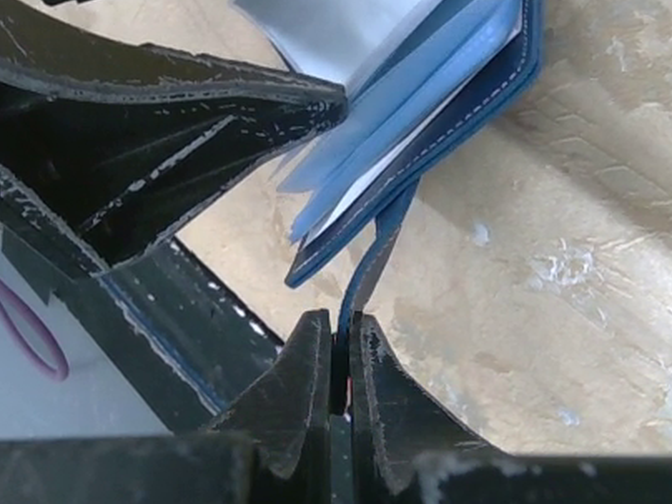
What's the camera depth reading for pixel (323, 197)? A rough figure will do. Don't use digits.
one hundred ninety-one millimetres
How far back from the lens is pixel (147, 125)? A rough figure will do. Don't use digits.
one hundred fifty-three millimetres
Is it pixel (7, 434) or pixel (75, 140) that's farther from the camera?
pixel (7, 434)
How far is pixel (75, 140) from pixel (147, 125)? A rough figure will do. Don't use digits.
sixteen millimetres
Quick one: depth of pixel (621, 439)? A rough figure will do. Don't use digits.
two hundred fourteen millimetres
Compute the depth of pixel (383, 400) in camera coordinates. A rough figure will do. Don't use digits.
ninety-two millimetres
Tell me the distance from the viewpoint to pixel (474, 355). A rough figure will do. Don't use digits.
two hundred forty-four millimetres
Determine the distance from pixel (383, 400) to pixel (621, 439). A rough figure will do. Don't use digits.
one hundred fifty-six millimetres
